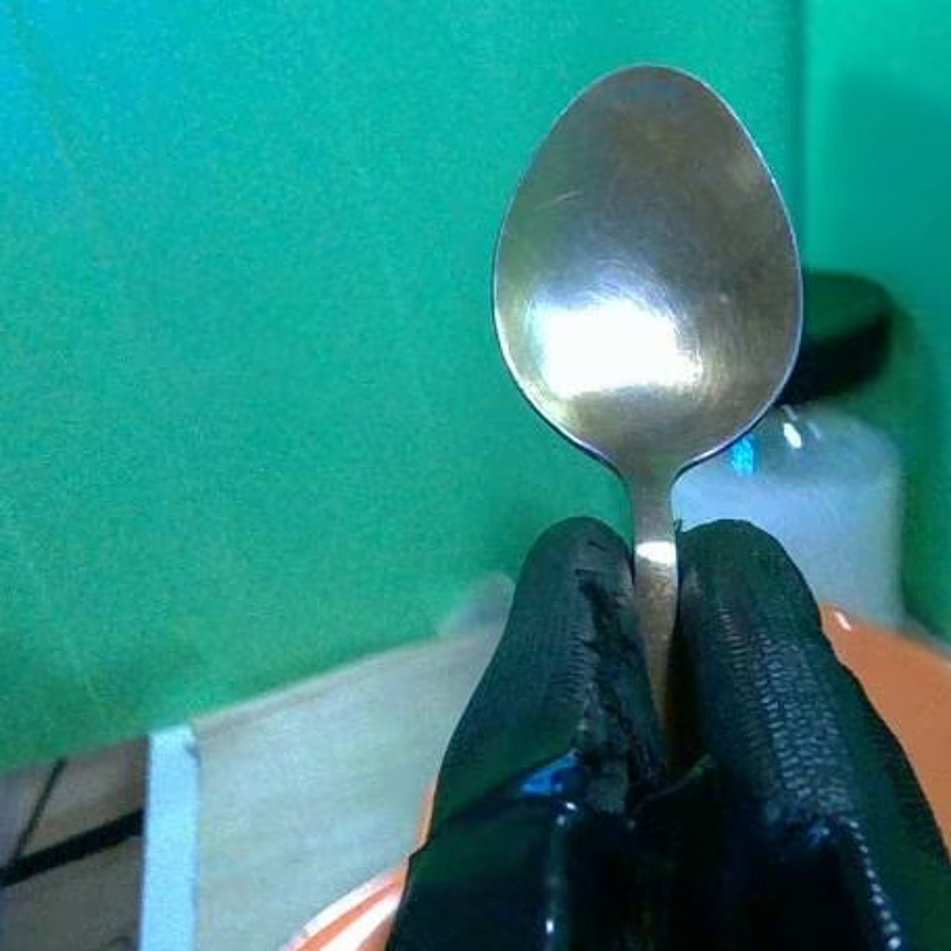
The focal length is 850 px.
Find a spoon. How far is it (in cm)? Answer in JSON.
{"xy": [647, 293], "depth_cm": 11.6}
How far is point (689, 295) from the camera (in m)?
0.12
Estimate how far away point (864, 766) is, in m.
0.06
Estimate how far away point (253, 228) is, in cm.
33.0
